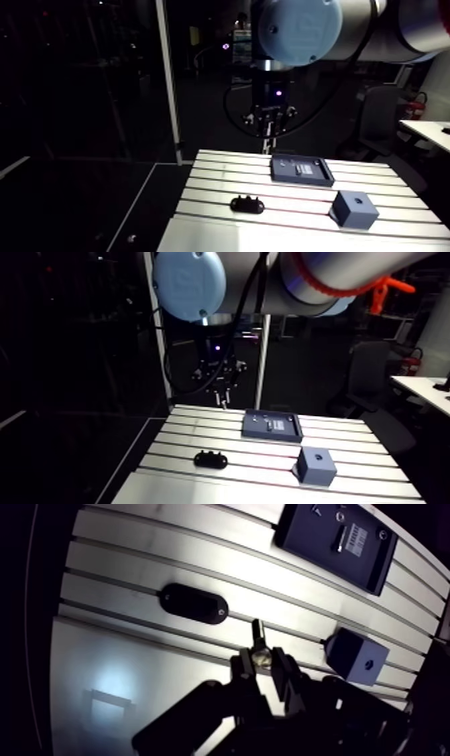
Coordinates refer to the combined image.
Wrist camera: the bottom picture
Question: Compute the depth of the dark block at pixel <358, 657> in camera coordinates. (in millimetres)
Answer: Around 368 mm.

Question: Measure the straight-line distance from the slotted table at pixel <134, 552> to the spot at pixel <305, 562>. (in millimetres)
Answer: 264 mm

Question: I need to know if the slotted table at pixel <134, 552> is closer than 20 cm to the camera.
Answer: No.

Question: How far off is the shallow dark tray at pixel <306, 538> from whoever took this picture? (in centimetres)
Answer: About 36.1 cm.

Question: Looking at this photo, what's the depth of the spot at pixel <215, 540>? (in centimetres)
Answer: Looks like 36.2 cm.

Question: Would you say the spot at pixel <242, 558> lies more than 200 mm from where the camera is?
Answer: Yes.

